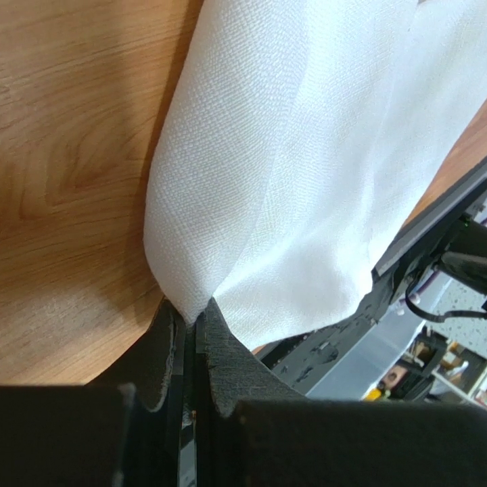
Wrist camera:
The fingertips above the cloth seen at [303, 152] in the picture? no
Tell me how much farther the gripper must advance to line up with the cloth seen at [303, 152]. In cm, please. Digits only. 4
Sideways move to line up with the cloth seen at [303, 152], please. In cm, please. 4 right
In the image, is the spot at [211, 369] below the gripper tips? yes
